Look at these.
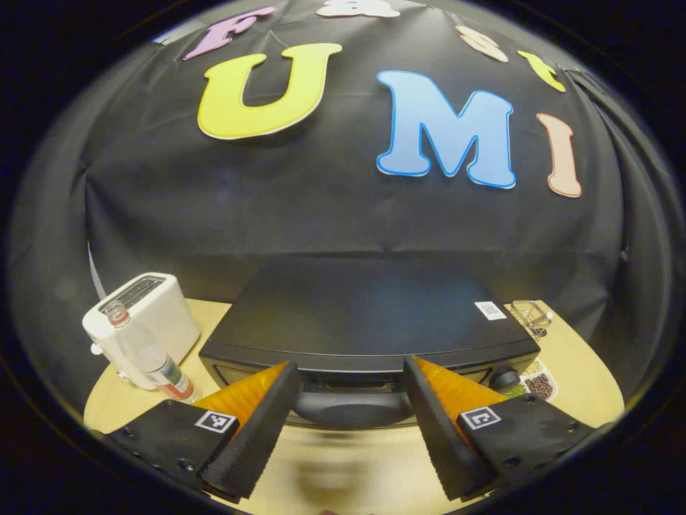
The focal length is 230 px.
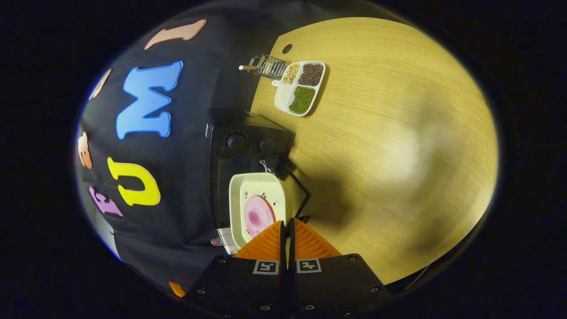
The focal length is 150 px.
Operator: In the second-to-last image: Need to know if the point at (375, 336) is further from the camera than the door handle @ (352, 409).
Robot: yes
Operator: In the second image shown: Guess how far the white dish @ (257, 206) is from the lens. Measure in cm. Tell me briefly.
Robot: Looks like 18.8 cm.
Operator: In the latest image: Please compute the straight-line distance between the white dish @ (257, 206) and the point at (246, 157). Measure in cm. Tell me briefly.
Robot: Approximately 12.9 cm.
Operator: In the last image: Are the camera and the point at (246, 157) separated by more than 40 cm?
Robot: no
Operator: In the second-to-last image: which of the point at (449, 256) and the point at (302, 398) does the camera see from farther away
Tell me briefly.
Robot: My answer is the point at (449, 256).
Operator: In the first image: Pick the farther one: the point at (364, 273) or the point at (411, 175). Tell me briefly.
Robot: The farther one is the point at (411, 175).
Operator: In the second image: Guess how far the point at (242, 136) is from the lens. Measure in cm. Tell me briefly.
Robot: It's about 24.5 cm away.
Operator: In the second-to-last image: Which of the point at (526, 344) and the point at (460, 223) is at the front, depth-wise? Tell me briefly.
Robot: Closer: the point at (526, 344)
